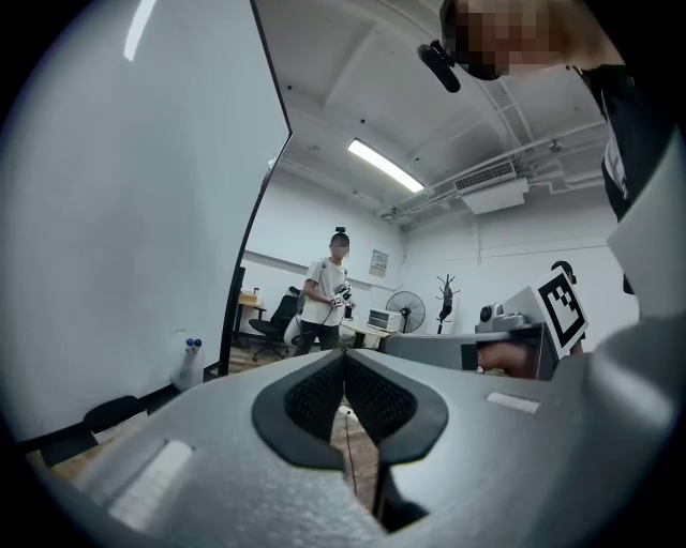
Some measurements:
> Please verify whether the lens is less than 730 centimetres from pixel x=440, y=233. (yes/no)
yes
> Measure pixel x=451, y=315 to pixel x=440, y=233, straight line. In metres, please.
1.690 metres
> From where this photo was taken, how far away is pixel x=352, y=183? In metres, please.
2.859 metres
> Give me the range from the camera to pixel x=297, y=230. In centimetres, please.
279.5 centimetres
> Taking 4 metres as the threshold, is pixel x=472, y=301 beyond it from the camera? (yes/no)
no
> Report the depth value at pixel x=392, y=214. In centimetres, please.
332.2 centimetres
